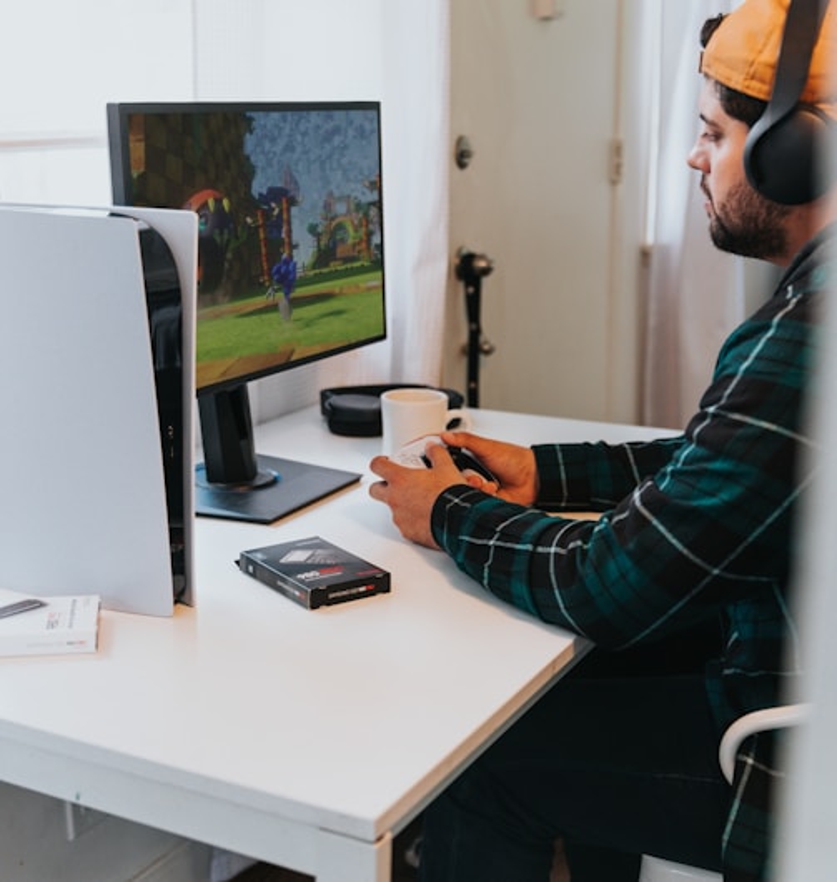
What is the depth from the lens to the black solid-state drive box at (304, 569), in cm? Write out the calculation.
Opposite edges: (236, 559), (390, 589)
True span across the line of sight ≈ 15.5 cm
Span in pixels = √((390 − 236)² + (589 − 559)²) = 157 px
Focal length ≈ 1240 px
Distance = focal length × true span / span in pixels = 1240 × 15.5 / 157 = 122.4 cm
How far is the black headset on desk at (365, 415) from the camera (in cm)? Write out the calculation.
Opposite edges: (320, 410), (464, 402)
True span across the line of sight ≈ 20.9 cm
Span in pixels = √((464 − 320)² + (410 − 402)²) = 144 px
Distance = focal length × true span / span in pixels = 1240 × 20.9 / 144 = 180.0 cm
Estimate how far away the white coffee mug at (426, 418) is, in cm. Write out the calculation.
Opposite edges: (381, 418), (462, 418)
True span across the line of sight ≈ 10.7 cm
Span in pixels = 462 − 381 = 81 px
Distance = focal length × true span / span in pixels = 1240 × 10.7 / 81 = 163.8 cm
